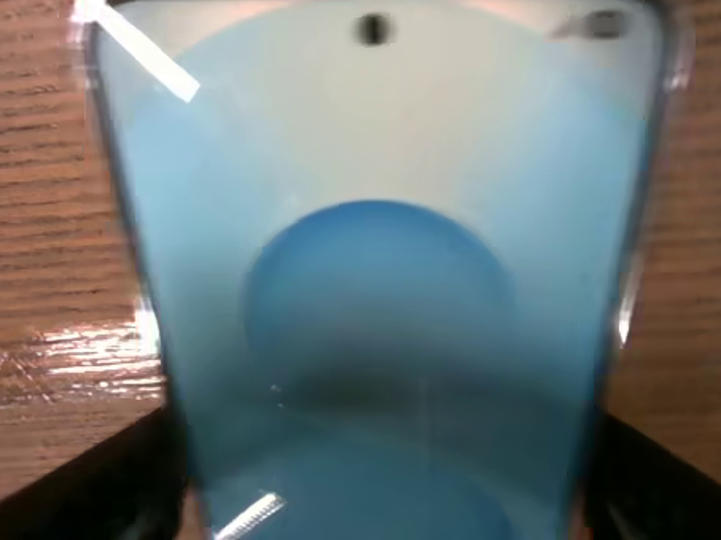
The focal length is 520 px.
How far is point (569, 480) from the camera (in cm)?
8.9
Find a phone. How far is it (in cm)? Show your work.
Pixel: (382, 254)
Endpoints: (136, 258), (634, 258)
Span in pixels = 634 - 136 = 498 px
Actual span: about 7.4 cm
Distance from the camera = focal length * actual span / span in pixels = 520 * 7.4 / 498 = 7.7 cm
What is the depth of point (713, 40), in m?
0.068
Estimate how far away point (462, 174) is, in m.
0.068
